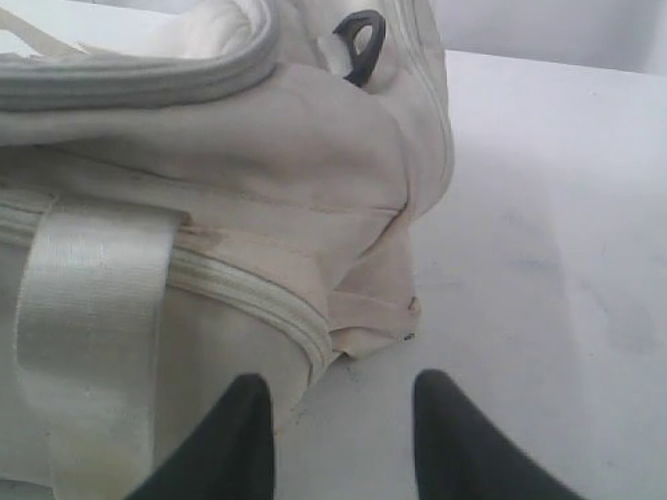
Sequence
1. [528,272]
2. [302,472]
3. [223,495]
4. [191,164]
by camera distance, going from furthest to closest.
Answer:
[528,272] → [302,472] → [191,164] → [223,495]

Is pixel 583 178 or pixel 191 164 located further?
pixel 583 178

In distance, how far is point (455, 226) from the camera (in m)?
0.435

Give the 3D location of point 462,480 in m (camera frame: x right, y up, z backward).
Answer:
(0.016, -0.029, -0.084)

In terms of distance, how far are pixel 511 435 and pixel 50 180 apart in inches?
8.95

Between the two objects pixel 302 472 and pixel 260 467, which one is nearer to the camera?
pixel 260 467

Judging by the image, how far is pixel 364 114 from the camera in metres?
0.205

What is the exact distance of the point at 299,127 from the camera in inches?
7.13

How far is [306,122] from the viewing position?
0.184 m

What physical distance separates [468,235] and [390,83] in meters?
0.179

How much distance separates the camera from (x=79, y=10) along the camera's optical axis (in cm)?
70.7

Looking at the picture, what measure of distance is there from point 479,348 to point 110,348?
23.9 cm

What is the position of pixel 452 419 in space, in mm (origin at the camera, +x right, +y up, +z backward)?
(18, -25, -97)

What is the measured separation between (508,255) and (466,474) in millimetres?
344

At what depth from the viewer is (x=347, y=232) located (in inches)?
7.98

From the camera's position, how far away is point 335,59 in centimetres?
27.9

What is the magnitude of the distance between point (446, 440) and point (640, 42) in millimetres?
751

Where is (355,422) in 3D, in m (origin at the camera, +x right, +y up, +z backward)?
(0.010, -0.079, -0.303)

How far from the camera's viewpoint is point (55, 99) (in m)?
0.157

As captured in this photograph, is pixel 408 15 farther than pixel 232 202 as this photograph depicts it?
Yes

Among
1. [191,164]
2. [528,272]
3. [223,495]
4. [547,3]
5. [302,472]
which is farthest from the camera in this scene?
[547,3]

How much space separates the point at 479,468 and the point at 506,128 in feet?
1.657

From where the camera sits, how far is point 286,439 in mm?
292
